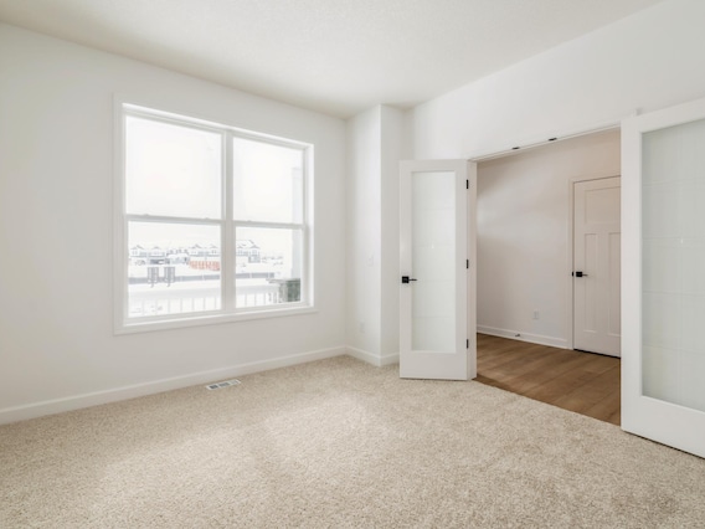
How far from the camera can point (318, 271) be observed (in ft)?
14.4

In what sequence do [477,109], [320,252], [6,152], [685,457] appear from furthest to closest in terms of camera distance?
1. [320,252]
2. [477,109]
3. [6,152]
4. [685,457]

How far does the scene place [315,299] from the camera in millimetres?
4387

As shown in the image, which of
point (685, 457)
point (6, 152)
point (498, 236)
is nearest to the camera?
point (685, 457)

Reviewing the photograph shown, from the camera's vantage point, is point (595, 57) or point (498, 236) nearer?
point (595, 57)

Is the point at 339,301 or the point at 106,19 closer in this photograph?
the point at 106,19

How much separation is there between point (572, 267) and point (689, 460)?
3054 mm

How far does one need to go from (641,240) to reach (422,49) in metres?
2.16

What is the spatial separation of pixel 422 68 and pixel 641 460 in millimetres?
3320

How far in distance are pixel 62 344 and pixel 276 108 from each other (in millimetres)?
2972

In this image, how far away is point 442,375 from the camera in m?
3.65

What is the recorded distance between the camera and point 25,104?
273cm

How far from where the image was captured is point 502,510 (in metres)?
1.78

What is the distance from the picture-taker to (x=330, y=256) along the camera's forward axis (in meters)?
4.52

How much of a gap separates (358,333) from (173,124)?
294 centimetres

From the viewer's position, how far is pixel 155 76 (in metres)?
3.30

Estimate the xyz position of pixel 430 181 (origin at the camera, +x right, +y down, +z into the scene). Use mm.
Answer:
(788, -840, 3828)

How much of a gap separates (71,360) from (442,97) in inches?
166

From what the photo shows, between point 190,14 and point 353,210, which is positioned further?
point 353,210

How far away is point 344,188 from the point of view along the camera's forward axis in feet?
15.1

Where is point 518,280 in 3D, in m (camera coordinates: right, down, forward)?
(2.42, 0.23, 5.53)

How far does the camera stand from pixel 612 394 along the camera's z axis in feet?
10.9

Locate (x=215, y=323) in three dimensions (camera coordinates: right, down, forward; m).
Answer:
(-1.35, 0.58, 3.64)
